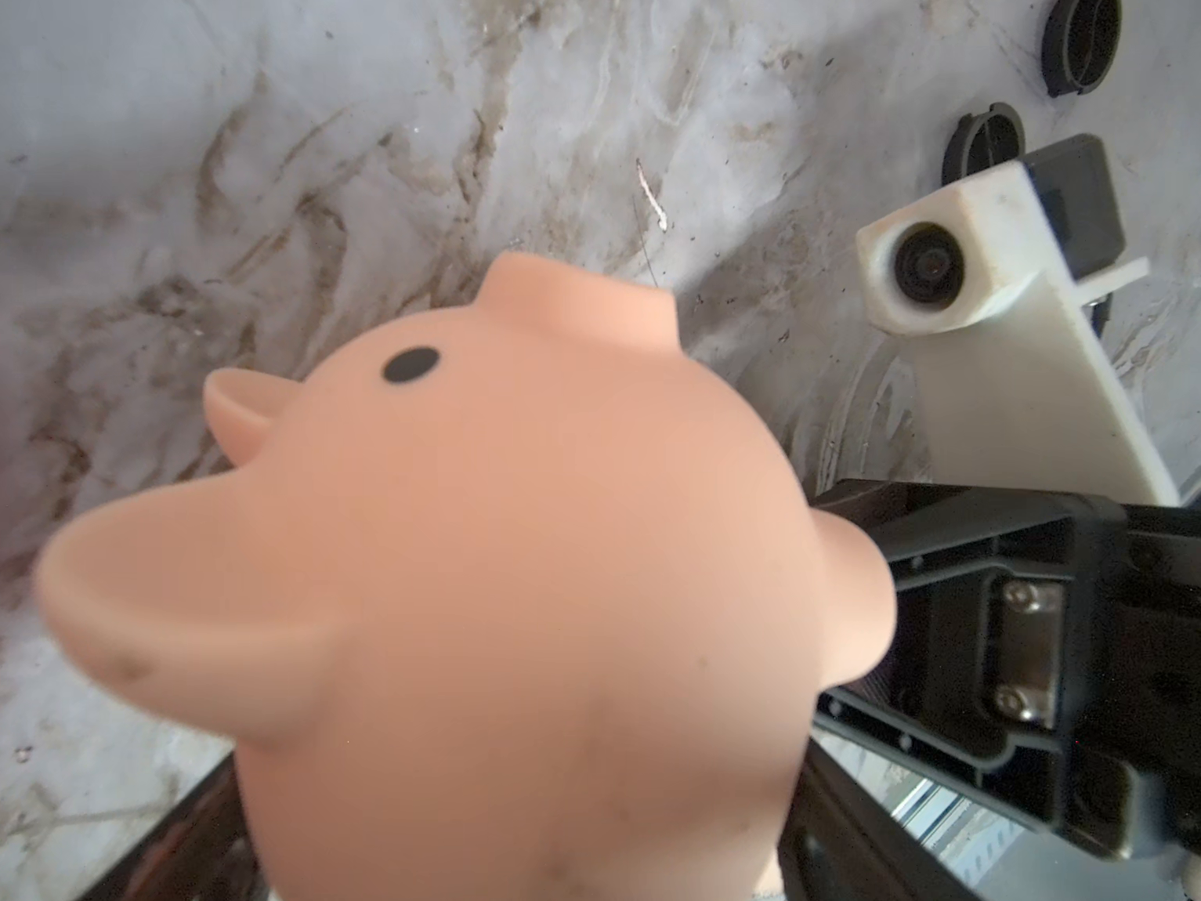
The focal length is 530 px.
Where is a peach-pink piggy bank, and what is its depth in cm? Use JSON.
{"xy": [483, 504], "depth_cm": 5.8}
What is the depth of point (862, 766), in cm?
26.2
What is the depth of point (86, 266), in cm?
10.7
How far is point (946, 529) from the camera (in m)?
0.115
